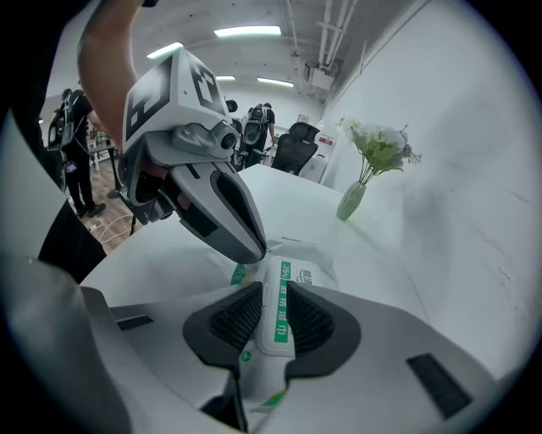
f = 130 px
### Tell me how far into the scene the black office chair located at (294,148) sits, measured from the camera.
129.8cm

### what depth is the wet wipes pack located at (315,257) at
16.1cm

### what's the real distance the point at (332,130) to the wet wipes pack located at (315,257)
193.5cm

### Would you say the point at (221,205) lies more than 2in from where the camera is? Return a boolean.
true

